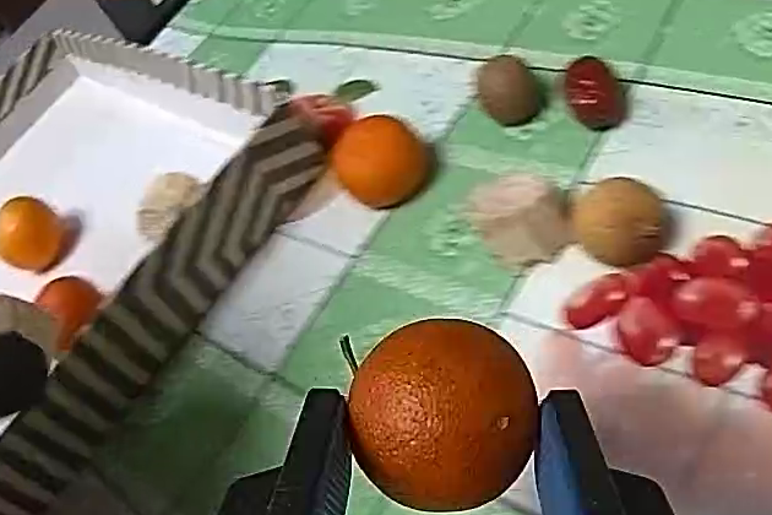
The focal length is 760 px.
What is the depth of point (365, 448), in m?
0.11
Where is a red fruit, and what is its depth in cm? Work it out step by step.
Pixel: (592, 90)
Edge pixels: (567, 66), (622, 122)
Size in pixels = √((622 - 567)² + (122 - 66)²) = 78 px
Real size ≈ 2.6 cm
Depth = focal length · real size / size in pixels = 760 · 2.6 / 78 = 25.3 cm
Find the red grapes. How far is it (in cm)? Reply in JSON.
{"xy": [754, 309], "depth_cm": 17.9}
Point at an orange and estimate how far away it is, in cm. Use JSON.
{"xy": [445, 412], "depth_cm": 10.8}
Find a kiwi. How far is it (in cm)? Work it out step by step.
Pixel: (505, 86)
Edge pixels: (481, 63), (536, 118)
Size in pixels = √((536 - 481)² + (118 - 63)²) = 78 px
Real size ≈ 2.6 cm
Depth = focal length · real size / size in pixels = 760 · 2.6 / 78 = 25.3 cm
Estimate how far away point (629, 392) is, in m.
0.18
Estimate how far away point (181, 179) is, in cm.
26.4
